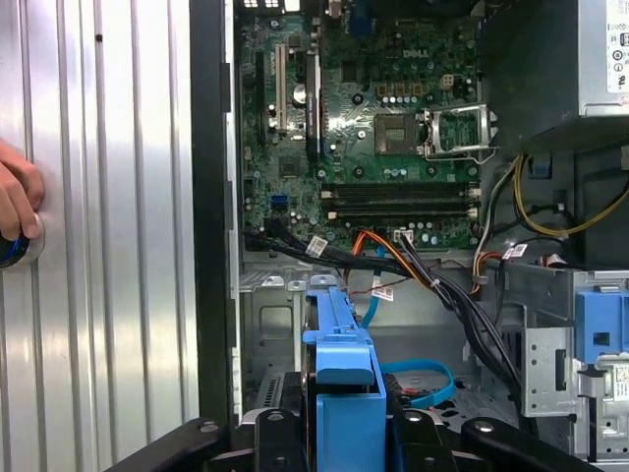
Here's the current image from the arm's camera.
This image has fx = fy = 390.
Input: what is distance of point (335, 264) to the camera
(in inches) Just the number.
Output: 13.7
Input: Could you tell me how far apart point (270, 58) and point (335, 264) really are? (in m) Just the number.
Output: 0.224
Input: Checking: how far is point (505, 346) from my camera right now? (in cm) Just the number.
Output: 31.5
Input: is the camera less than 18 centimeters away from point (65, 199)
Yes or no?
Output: No.
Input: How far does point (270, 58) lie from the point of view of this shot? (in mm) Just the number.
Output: 399
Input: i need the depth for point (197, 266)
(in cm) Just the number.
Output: 24.6
